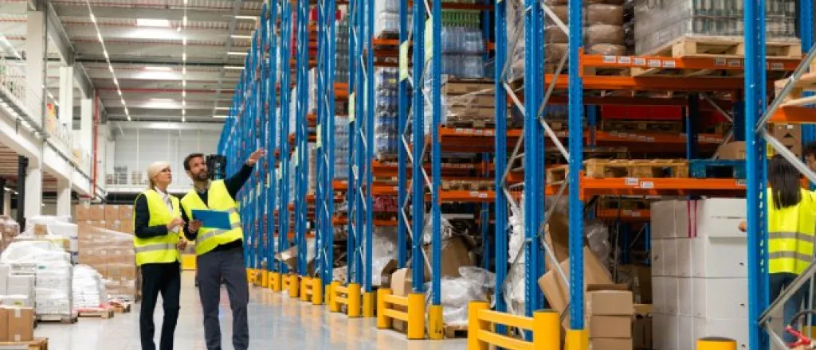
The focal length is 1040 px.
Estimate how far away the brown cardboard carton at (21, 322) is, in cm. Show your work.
Opposite edges: (20, 306), (20, 341)
Physical size ≈ 27.5 cm
Apparent size = 341 - 306 = 35 px
Distance = focal length × physical size / apparent size = 1040 × 27.5 / 35 = 817.1 cm
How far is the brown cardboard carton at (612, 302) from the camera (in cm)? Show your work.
Opposite edges: (584, 303), (633, 303)
Physical size ≈ 32.2 cm
Apparent size = 633 - 584 = 49 px
Distance = focal length × physical size / apparent size = 1040 × 32.2 / 49 = 683.4 cm
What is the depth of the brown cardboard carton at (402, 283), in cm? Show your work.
Opposite edges: (400, 268), (400, 295)
Physical size ≈ 27.1 cm
Apparent size = 295 - 268 = 27 px
Distance = focal length × physical size / apparent size = 1040 × 27.1 / 27 = 1043.9 cm
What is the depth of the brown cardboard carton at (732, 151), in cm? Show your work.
Opposite edges: (719, 150), (745, 150)
Physical size ≈ 20.1 cm
Apparent size = 745 - 719 = 26 px
Distance = focal length × physical size / apparent size = 1040 × 20.1 / 26 = 804.0 cm
